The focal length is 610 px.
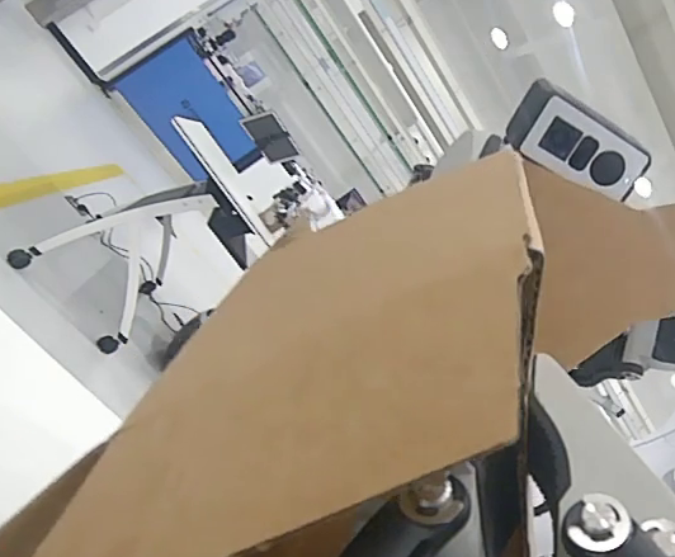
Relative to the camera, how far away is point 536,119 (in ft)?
0.909

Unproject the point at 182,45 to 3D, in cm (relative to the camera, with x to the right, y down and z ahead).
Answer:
(-117.8, -182.4, 552.5)

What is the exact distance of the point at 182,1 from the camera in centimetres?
514.9

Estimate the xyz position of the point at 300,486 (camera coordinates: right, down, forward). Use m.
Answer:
(-0.005, 0.027, 0.080)

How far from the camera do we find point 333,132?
663.4 cm

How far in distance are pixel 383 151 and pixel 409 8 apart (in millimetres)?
1382

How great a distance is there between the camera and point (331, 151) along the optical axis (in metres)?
6.660

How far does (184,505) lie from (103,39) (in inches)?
228.72

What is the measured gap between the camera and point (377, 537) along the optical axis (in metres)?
0.084

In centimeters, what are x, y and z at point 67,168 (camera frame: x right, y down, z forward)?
(-139.4, -56.9, 380.1)

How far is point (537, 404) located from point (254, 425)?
0.161ft

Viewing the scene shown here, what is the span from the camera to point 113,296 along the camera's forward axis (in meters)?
3.030

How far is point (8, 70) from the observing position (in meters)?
4.159

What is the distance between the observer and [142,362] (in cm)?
272.7

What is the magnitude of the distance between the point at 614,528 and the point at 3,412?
581 millimetres

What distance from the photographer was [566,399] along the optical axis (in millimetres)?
105

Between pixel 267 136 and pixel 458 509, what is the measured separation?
4.584 meters

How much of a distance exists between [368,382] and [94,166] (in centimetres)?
442.7
